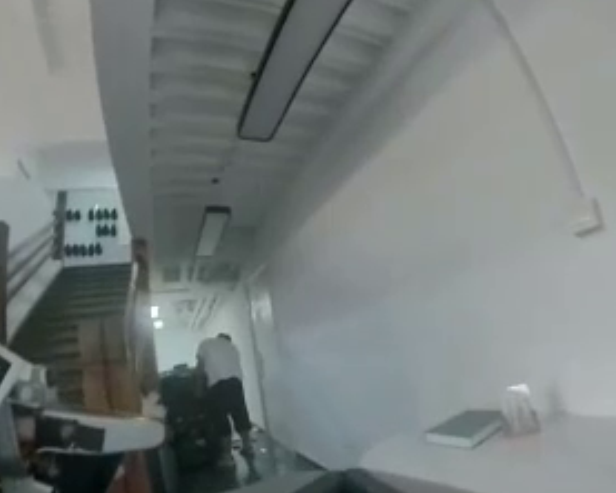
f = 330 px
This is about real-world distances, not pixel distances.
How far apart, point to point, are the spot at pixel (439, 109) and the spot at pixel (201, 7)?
120.1 centimetres

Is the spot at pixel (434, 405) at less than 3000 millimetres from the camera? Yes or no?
yes

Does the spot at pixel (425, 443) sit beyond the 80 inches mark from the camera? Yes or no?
no

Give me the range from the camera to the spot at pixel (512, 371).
104.1 centimetres

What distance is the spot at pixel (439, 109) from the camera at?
145.6 centimetres

